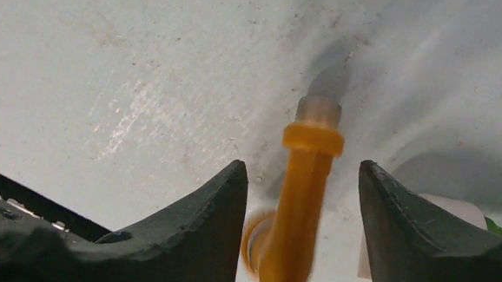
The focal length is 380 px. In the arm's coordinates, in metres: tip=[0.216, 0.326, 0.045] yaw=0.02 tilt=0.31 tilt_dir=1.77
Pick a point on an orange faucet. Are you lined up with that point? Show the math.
Orange faucet: at (320, 141)
Going straight down, the gripper lands at: (301, 167)
Error right in the picture ≈ 0.006 m
Error up in the picture ≈ 0.009 m
Picture right, in the arm's axes = (cos(yaw), sin(yaw)) = (cos(0.02), sin(0.02)) = (1.000, 0.020)
Picture up, in the arm's axes = (-sin(yaw), cos(yaw)) = (-0.020, 1.000)
Move = error right * picture right + error up * picture up = 0.006 * (1.000, 0.020) + 0.009 * (-0.020, 1.000) = (0.006, 0.009) m
Goal = tip + move = (0.216, 0.326) + (0.006, 0.009) = (0.222, 0.335) m
Distance to move = sqrt(0.006^2 + 0.009^2) = 0.011 m
Lined up (within 0.02 m)? 0.011 < 0.02, so yes
